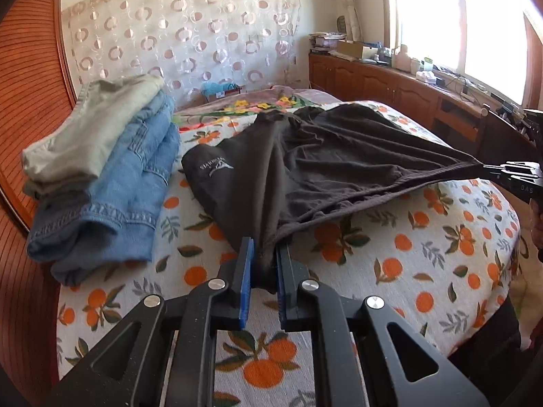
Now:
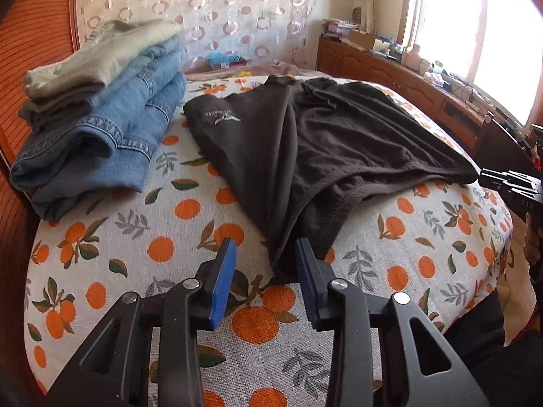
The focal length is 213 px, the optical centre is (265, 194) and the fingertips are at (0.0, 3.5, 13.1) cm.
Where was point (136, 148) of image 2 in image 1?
[140, 221]
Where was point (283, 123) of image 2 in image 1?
[268, 170]
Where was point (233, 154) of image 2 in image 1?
[226, 208]
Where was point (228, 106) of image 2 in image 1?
[221, 153]
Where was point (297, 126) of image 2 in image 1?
[285, 166]
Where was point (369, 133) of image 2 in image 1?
[358, 161]
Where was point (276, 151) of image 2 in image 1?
[261, 202]
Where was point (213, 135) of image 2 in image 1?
[209, 190]
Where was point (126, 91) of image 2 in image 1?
[120, 169]
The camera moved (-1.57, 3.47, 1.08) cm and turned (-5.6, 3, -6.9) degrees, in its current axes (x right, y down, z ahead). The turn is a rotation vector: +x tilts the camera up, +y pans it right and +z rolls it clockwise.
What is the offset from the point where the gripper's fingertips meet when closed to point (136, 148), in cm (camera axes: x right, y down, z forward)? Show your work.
In image 1: (140, 221)
Lens distortion: too large to triangulate
Estimated depth: about 16.2 cm
Right of the camera: about -11.5 cm
Down from the camera: about -4.1 cm
From the fingertips = (right, down, depth) - fingertips = (-11.5, -4.1, 16.2) - (0.0, 3.5, 13.1) = (-11.5, -7.6, 3.1) cm
Is that point where the fingertips would close? no
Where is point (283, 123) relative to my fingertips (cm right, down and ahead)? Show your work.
In image 1: (268, 170)
Lens distortion: too large to triangulate
Estimated depth: about 19.9 cm
Right of the camera: about 1.8 cm
Down from the camera: about -6.9 cm
From the fingertips = (right, down, depth) - fingertips = (1.8, -6.9, 19.9) - (0.0, 3.5, 13.1) = (1.8, -10.4, 6.8) cm
Is that point where the fingertips would close? no
